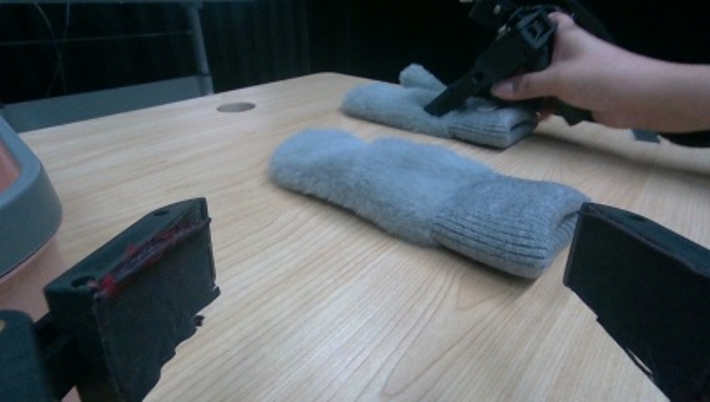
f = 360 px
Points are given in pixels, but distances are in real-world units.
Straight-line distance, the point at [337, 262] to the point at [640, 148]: 34.6 cm.
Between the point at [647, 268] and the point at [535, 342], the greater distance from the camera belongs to the point at [535, 342].
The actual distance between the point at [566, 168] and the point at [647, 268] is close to 28.2 cm.
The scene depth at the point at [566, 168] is 31.8 cm.
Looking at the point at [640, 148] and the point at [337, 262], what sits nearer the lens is the point at [337, 262].
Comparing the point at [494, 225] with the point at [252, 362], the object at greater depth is the point at [494, 225].
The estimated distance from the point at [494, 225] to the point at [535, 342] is 5.8 cm.
